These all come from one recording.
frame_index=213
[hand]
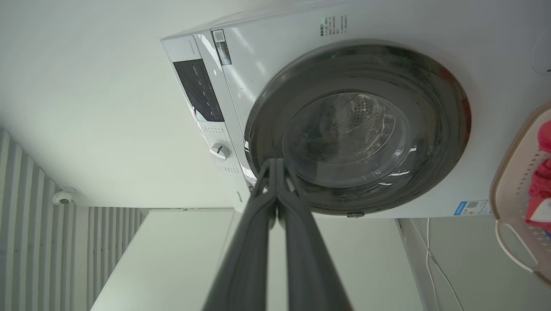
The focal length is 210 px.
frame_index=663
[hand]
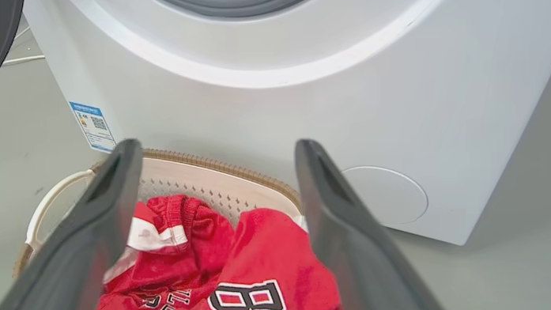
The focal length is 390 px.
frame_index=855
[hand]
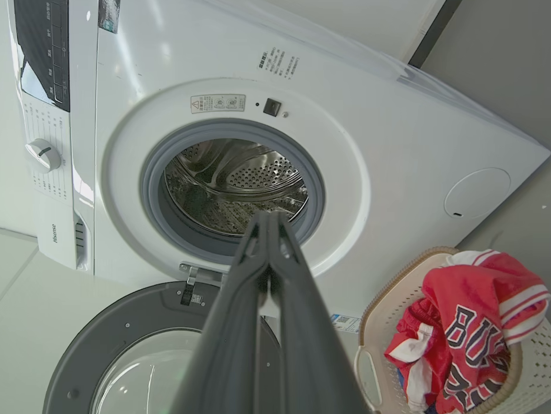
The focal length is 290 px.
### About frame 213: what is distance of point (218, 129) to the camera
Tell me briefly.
55.5cm from the camera.

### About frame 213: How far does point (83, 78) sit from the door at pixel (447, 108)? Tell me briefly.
Looks like 165.4cm.

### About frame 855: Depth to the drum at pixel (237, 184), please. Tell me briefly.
About 96.2cm from the camera.

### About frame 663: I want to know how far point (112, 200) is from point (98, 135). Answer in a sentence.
I'd say 62.1cm.

